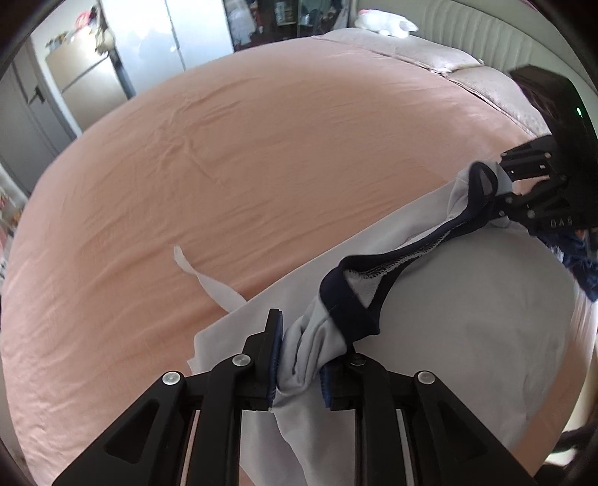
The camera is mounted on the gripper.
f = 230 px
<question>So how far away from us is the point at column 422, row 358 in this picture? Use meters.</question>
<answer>0.135 m or so.</answer>
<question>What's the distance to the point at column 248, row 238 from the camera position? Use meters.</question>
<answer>0.193 m.</answer>
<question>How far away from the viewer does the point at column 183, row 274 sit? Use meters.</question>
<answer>0.181 m, roughly.</answer>
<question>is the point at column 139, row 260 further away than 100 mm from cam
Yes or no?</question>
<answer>Yes.</answer>
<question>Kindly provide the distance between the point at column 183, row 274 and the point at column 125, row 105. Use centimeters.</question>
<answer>I get 88.2 cm.</answer>
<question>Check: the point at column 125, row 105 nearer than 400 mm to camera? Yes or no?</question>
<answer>No.</answer>
